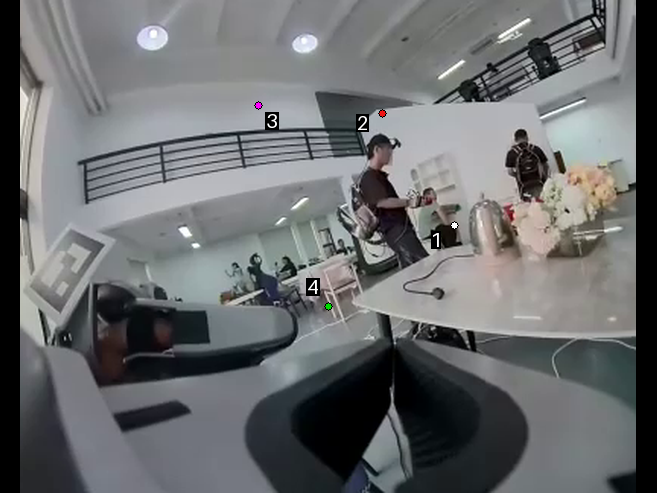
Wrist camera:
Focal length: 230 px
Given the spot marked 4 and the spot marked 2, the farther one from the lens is the spot marked 2.
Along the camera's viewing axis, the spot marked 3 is 476 cm out.
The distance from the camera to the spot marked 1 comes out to 326 cm.
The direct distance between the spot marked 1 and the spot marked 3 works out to 487 cm.
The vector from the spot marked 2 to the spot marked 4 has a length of 434 cm.
